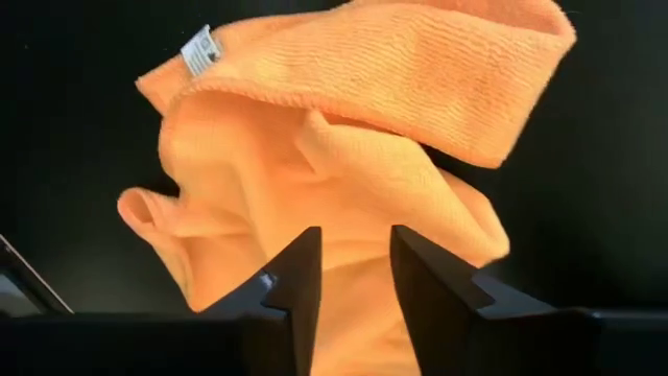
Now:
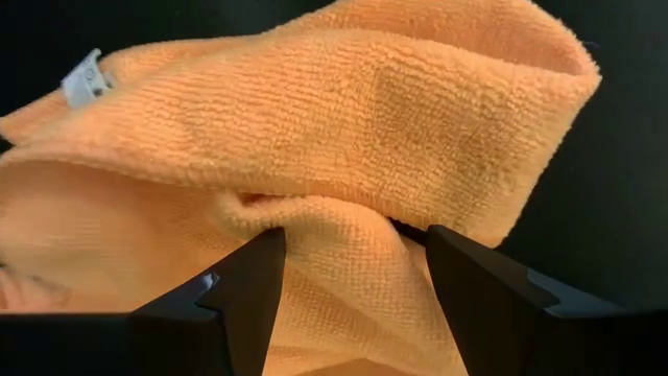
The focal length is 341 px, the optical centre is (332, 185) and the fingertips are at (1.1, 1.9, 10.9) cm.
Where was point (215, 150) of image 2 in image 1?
[311, 81]
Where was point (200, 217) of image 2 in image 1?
[290, 138]
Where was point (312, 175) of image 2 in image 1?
[372, 106]
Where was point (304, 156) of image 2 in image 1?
[368, 90]
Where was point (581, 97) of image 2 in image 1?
[560, 51]
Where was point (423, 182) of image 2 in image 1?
[448, 115]
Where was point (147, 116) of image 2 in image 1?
[264, 61]
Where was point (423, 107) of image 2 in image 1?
[448, 58]
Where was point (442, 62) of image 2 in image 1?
[461, 26]
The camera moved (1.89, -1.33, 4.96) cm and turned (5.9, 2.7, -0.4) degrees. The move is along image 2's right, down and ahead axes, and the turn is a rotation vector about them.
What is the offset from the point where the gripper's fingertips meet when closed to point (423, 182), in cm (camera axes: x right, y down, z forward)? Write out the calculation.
In image 1: (448, 115)
Lens distortion: small
With the camera's turn undone = (448, 115) rotated by (-5.9, -2.7, 0.4) degrees = (429, 152)
Shift in y = 152 - 182 = -30 px
Pixels from centre = 152 - 185 = -33 px
Depth = (focal length * move down - pixels from centre * move ahead) / shift = (341 * (-1.33) - (-33) * 4.96) / (-30) = (-453.53 - (-163.68)) / (-30) = -289.85 / (-30) = 9.7 cm
Right of the camera = (x - centre x) * depth / focal length = (423 - 332) * 9.7 / 341 = 2.6 cm
Down from the camera = (y - centre y) * depth / focal length = (182 - 185) * 9.7 / 341 = -0.1 cm
From the fingertips = (right, down, depth) - fingertips = (2.6, -0.1, 9.7) - (1.1, 1.9, 10.9) = (1.5, -2.0, -1.2) cm
Between the fingers? no
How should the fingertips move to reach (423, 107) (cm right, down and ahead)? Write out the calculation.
In image 1: (448, 58)
Lens distortion: small, but there's too little parallax to triangulate reliably
Estimated depth ≈ 9.6 cm
Right of the camera = (x - centre x) * depth / focal length = (423 - 332) * 9.6 / 341 = 2.6 cm
Down from the camera = (y - centre y) * depth / focal length = (107 - 185) * 9.6 / 341 = -2.2 cm
From the fingertips = (right, down, depth) - fingertips = (2.6, -2.2, 9.6) - (1.1, 1.9, 10.9) = (1.5, -4.1, -1.3) cm
Between the fingers? no
